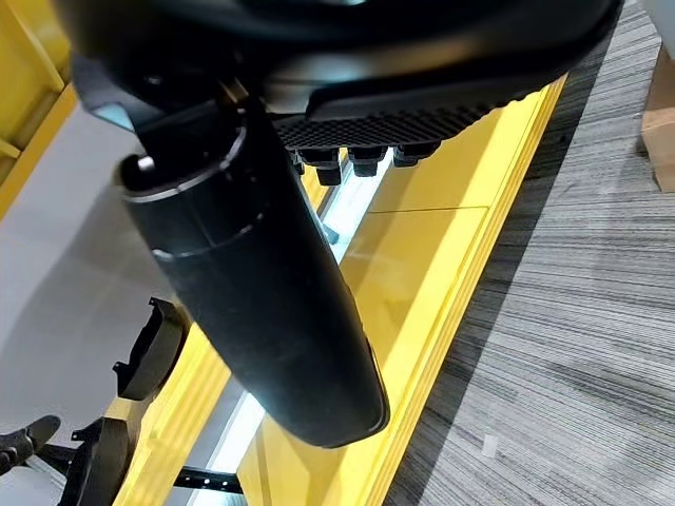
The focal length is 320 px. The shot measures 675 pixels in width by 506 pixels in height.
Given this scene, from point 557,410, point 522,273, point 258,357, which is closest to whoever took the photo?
point 258,357

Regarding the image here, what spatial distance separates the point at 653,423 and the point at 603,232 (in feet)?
1.22

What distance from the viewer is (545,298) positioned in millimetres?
699

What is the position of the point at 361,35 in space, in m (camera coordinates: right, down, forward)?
(0.004, -0.034, 0.048)

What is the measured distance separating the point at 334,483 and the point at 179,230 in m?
0.70

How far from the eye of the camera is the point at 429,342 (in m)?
0.59

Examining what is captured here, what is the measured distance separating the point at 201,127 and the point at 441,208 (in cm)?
74.5

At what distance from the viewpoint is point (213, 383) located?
1.367 ft

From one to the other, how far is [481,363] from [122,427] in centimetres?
70.3

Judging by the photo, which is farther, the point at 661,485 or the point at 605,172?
the point at 605,172

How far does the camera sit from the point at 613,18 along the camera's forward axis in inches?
1.95

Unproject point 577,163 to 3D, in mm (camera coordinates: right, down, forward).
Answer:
(594, -237, 786)

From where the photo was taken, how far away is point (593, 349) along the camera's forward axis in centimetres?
59.2

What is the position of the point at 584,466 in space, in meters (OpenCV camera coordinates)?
(0.414, 0.345, 0.523)

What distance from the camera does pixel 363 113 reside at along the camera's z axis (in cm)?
6.3

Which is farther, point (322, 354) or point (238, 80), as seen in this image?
point (322, 354)

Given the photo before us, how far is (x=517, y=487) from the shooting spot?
1.894ft

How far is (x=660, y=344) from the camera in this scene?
52.4cm

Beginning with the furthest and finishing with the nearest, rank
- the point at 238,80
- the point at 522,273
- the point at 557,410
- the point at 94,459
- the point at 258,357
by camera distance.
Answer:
the point at 522,273 → the point at 557,410 → the point at 94,459 → the point at 258,357 → the point at 238,80

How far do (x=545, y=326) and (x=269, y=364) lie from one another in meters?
0.76

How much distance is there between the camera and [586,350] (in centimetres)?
59.9

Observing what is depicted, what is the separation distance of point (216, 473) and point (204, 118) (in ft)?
3.46

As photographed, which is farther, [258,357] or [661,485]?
[661,485]
